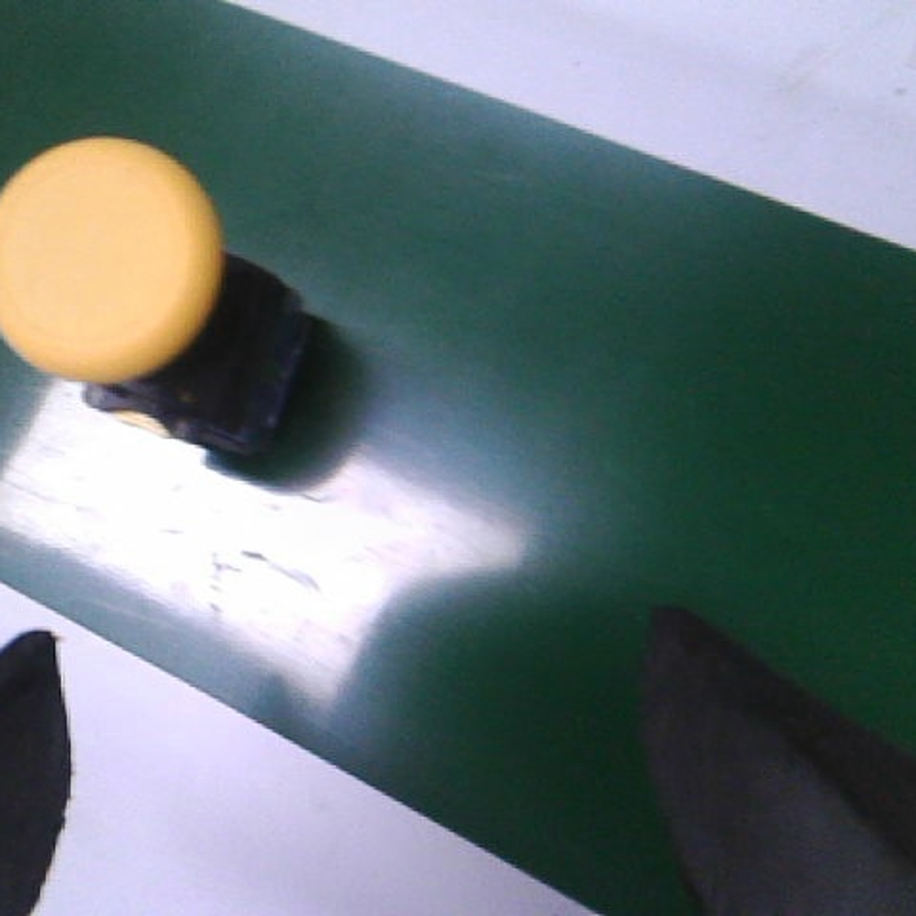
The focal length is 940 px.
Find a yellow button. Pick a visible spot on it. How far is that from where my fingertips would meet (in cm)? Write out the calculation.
Where the fingertips would meet: pixel (369, 694), depth ≈ 11.7 cm
Yellow button: pixel (98, 249), depth ≈ 13.3 cm
Ahead = object depth − fingertip depth = 13.3 − 11.7 = 1.6 cm
Right of the fingertips ≈ -3.8 cm
Down from the fingertips ≈ -5.8 cm
Total distance = √(ahead² + right² + down²) = √(1.6² + (-3.8)² + (-5.8)²) = 7.1 cm
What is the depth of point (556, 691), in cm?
19.2
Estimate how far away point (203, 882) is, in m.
0.26
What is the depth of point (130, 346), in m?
0.13
